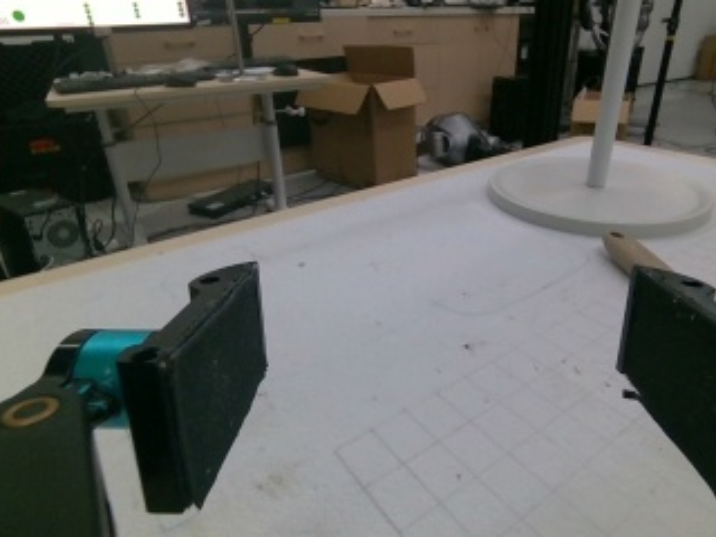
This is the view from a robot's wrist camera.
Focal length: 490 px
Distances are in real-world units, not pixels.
spatial distance the spot at pixel <164, 41> to the spot at pixel <144, 372> ... 2.57 meters
est. distance the spot at pixel <21, 327> to the spot at pixel <262, 135> ... 1.81 meters
the spot at pixel <164, 41> z-depth ... 2.26 meters
